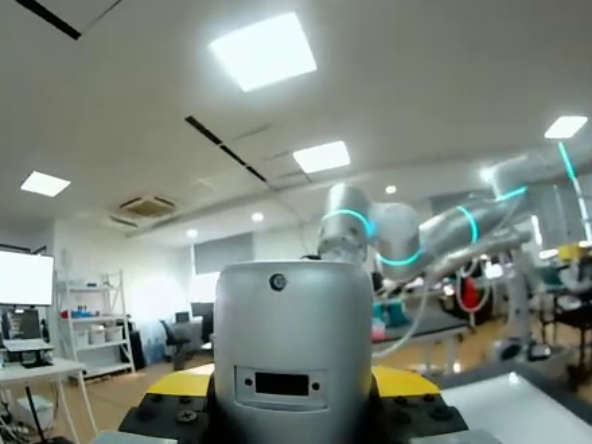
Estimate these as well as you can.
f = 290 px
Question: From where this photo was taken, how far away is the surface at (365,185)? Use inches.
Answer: 168.6 inches

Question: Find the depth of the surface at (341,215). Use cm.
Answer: 55.2 centimetres

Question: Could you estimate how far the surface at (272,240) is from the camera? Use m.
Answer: 5.535 metres

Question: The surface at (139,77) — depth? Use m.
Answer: 1.656 metres

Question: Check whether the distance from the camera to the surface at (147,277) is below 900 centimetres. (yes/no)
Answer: yes

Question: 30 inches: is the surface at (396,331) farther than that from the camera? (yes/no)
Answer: yes

